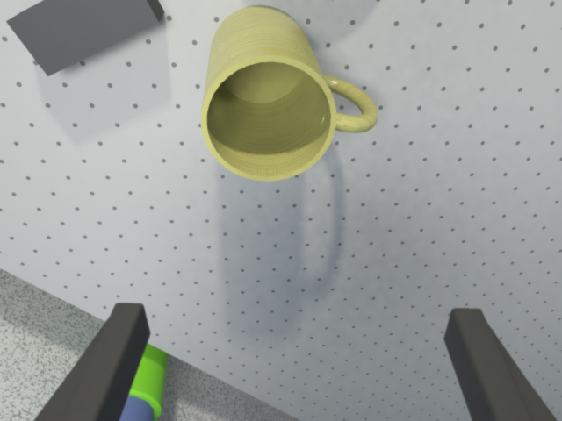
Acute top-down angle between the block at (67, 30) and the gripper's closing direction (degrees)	22 deg
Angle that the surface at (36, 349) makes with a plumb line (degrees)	0 deg
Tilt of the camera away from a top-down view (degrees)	37 deg
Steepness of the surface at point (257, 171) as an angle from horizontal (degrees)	89 deg
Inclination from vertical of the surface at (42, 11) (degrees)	90 deg
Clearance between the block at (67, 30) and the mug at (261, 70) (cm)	3.4 centimeters
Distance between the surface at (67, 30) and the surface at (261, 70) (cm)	12.4 centimeters
